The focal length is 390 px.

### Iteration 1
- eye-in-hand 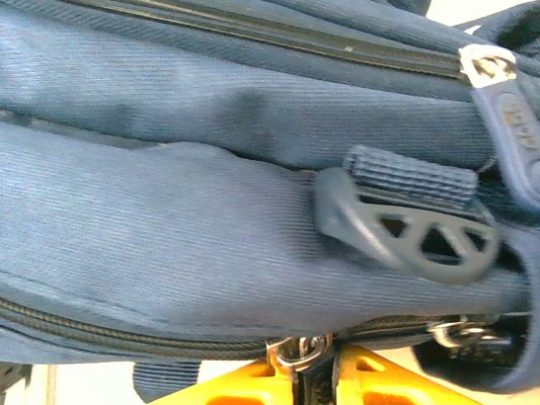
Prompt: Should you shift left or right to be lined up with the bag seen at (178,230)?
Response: left

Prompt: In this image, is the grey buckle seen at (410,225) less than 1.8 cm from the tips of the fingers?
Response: no


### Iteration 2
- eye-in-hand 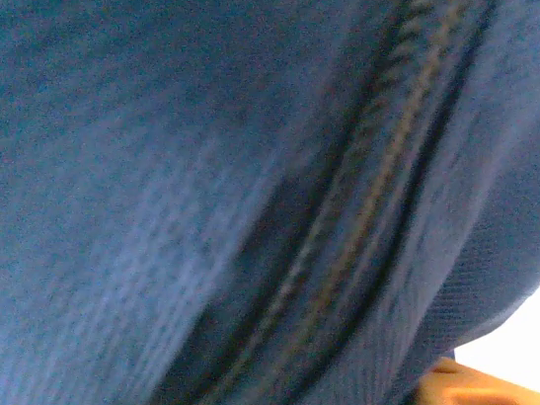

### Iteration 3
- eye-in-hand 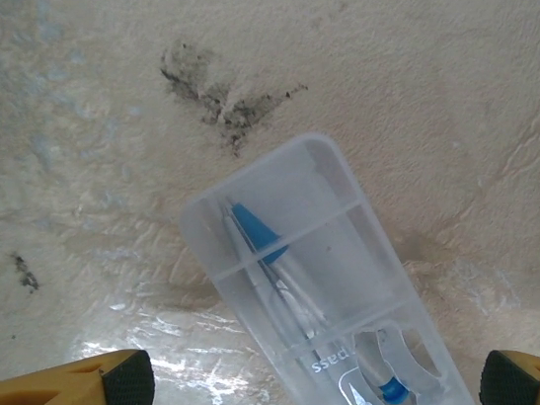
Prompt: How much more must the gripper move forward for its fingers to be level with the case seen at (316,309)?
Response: about 1.9 cm


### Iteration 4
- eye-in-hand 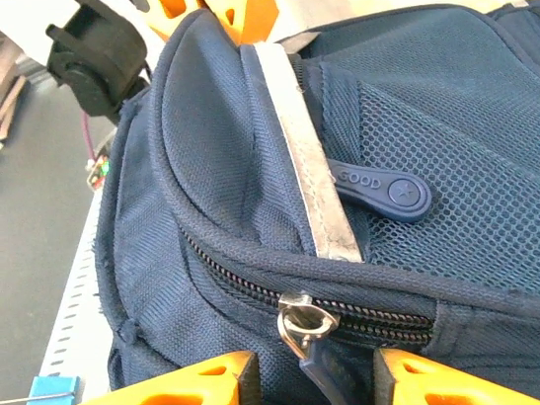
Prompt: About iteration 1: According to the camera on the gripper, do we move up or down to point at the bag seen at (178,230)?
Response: up


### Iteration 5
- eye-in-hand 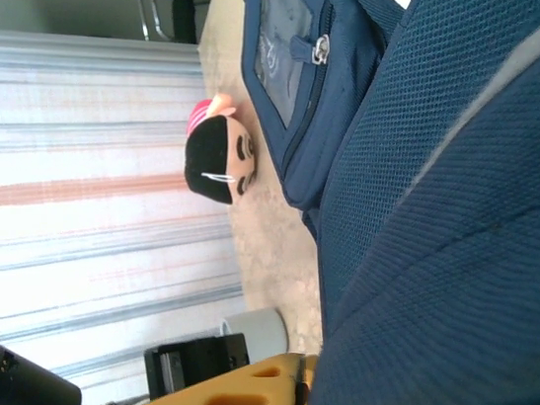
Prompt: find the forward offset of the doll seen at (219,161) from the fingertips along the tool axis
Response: about 40.3 cm

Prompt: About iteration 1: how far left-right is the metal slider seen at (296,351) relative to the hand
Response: left: 0.4 cm

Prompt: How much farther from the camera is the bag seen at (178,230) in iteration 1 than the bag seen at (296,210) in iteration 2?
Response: 2.6 cm

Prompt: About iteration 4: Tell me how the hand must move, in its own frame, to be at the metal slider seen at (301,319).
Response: left: 0.3 cm, up: 1.4 cm, forward: 0.1 cm

